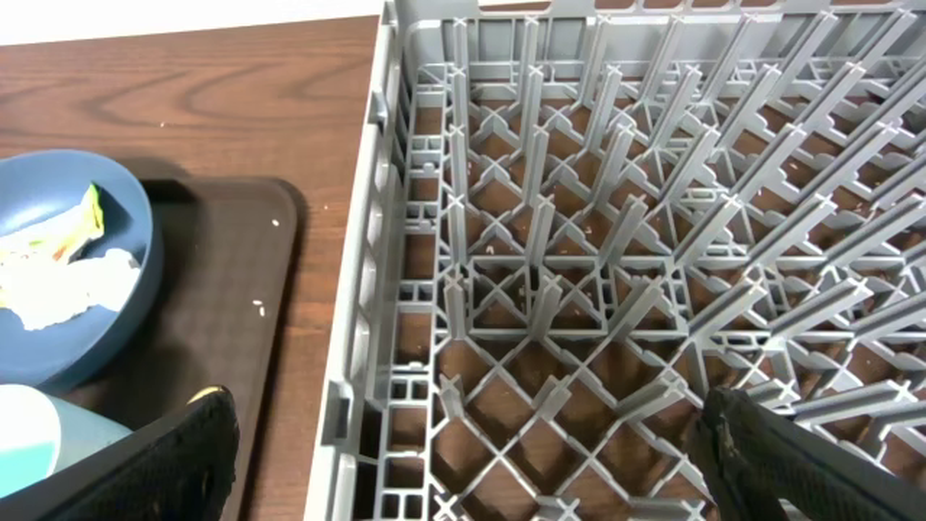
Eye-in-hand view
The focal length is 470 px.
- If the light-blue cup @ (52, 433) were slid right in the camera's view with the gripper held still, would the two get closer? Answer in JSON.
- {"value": "yes"}
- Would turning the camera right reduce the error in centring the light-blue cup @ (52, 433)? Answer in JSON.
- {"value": "no"}
